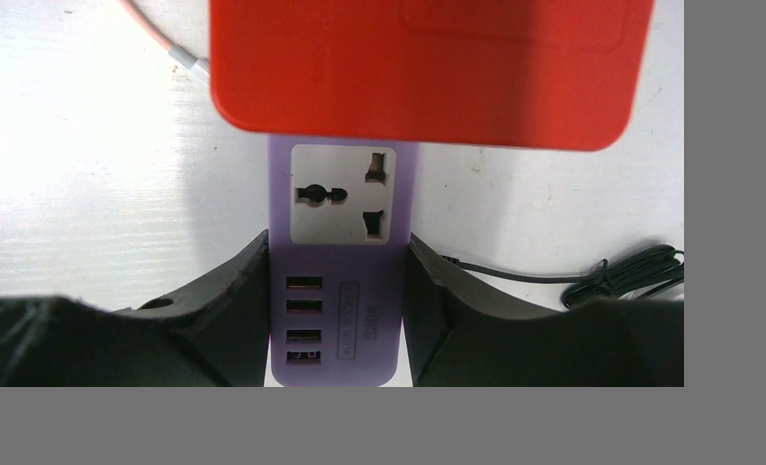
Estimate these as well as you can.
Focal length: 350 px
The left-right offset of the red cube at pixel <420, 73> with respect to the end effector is 1.5 centimeters to the right.
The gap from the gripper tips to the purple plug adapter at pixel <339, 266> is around 3.3 centimeters.
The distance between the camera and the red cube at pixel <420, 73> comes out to 6.0 centimeters.
